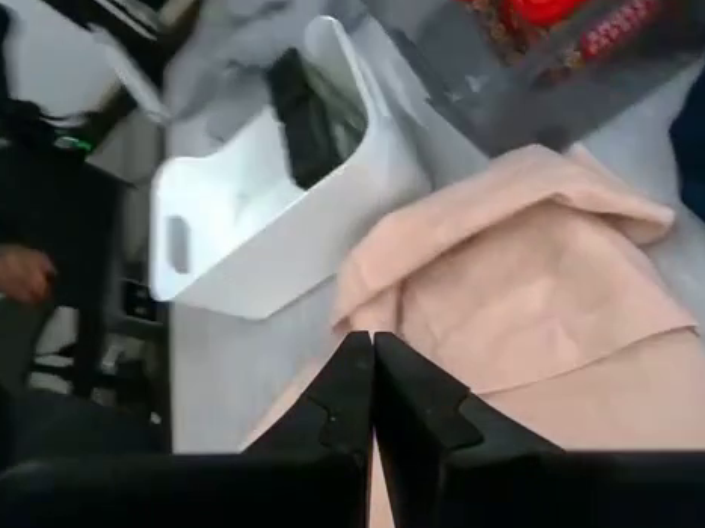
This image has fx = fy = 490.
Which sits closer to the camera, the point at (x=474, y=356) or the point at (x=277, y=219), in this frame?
the point at (x=474, y=356)
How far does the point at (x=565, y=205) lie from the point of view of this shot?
22.7cm
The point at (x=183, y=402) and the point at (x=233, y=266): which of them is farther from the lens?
the point at (x=183, y=402)
